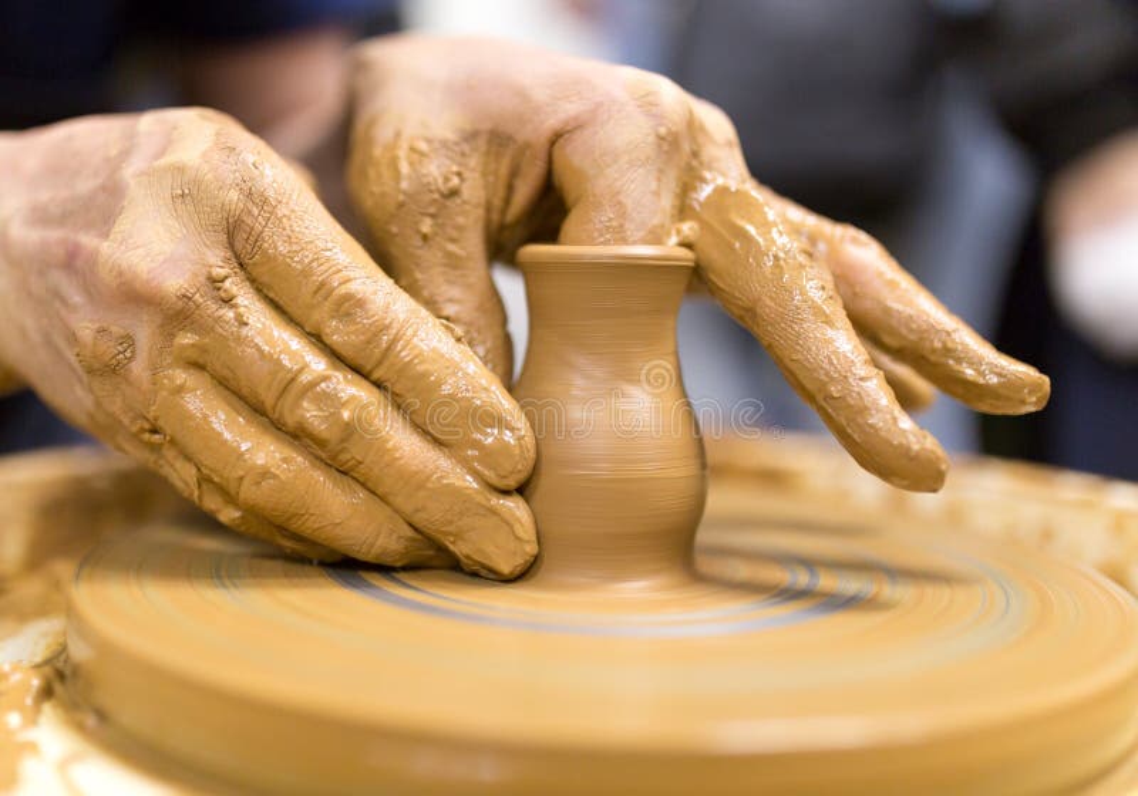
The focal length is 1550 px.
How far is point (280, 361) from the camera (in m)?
0.369
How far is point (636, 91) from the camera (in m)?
0.412
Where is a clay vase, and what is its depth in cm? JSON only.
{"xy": [610, 418], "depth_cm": 38.3}
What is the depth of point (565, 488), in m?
0.382
